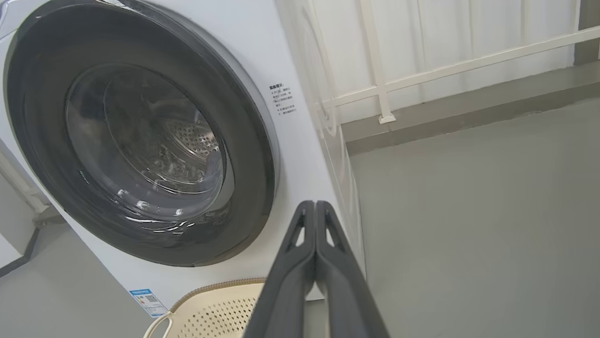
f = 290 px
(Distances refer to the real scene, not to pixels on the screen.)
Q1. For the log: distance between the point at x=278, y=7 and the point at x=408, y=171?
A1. Approx. 76.3 centimeters.

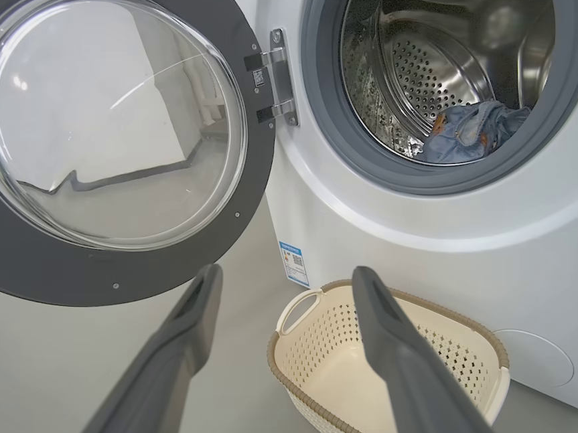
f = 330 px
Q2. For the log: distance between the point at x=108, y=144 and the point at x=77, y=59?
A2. Approx. 9.0 centimeters.

